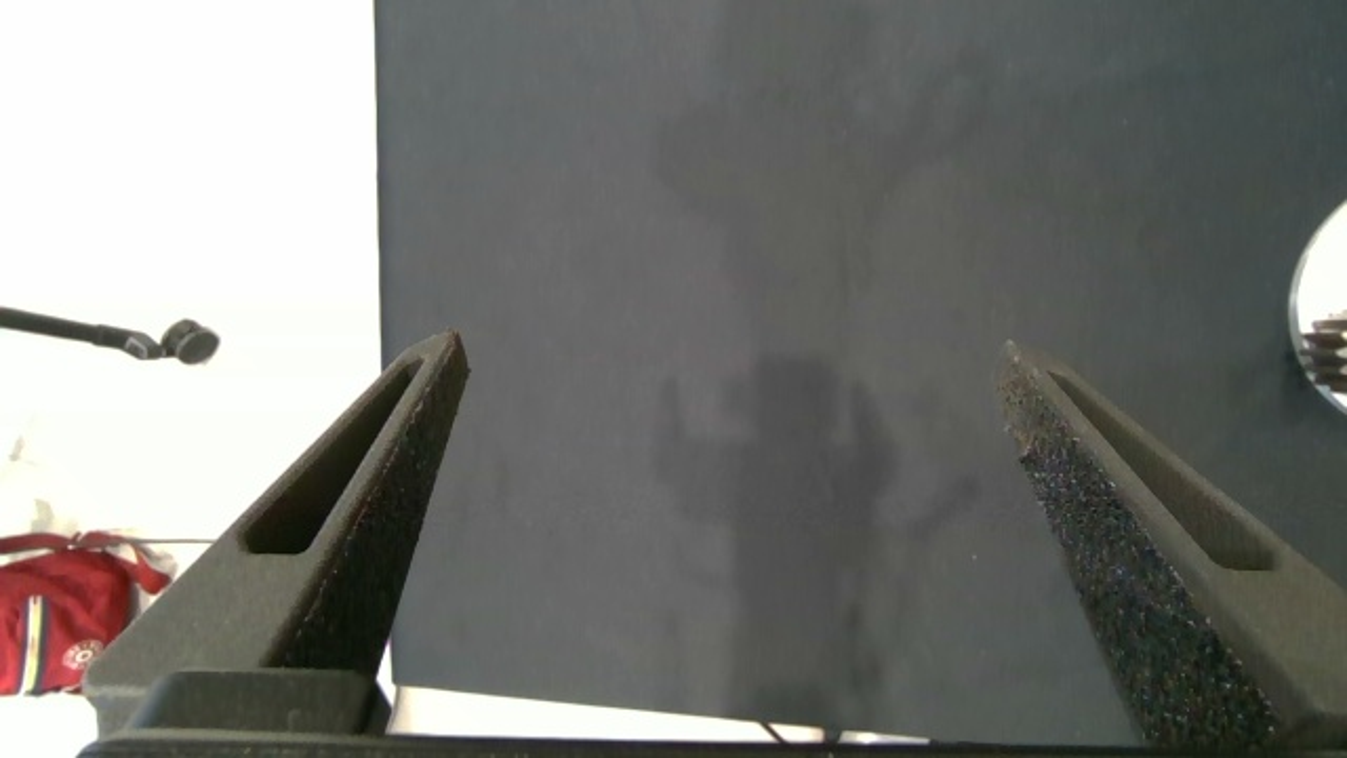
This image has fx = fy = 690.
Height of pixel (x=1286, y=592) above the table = 12.3 inches
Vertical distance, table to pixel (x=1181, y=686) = 12.3 inches
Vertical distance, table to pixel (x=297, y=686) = 13.3 inches
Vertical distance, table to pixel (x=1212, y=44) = 0.0 inches
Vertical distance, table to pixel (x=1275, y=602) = 12.3 inches
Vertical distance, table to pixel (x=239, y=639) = 13.3 inches
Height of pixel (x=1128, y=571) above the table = 11.9 inches
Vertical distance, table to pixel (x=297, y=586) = 13.1 inches
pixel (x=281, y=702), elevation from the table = 13.4 inches
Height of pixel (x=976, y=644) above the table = 0.0 inches
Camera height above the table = 15.6 inches
